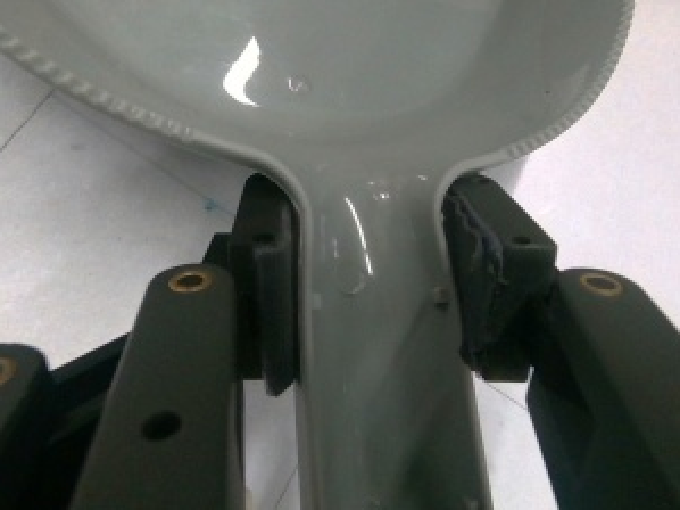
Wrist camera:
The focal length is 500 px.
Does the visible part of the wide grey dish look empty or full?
The visible part of the grey dish looks empty.
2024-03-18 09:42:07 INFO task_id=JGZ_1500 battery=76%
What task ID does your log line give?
The task ID in the log line is JGZ_1500.
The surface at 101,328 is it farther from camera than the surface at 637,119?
No
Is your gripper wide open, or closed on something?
My gripper is closed on the handle of a grey dish-like object, which keeps the jaws apart.
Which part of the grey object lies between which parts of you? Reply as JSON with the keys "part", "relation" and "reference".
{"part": "handle", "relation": "between", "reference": "the two dark gripper jaws"}
